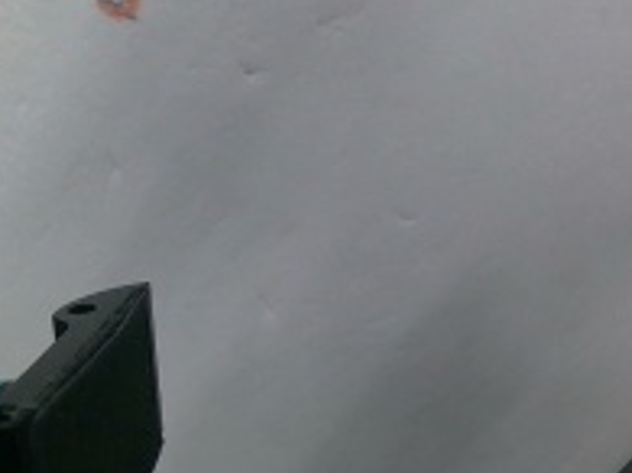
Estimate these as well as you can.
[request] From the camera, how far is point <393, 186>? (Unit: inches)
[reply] Roughly 5.9 in from the viewpoint.
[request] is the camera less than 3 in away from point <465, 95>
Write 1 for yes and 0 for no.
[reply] 0
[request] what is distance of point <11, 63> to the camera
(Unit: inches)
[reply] The camera is 6.1 in from point <11, 63>.
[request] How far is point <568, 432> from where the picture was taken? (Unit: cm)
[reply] Around 15.5 cm.
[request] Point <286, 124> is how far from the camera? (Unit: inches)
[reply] About 5.9 in.
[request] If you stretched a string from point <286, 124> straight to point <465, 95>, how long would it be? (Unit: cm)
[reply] Looks like 3.7 cm.
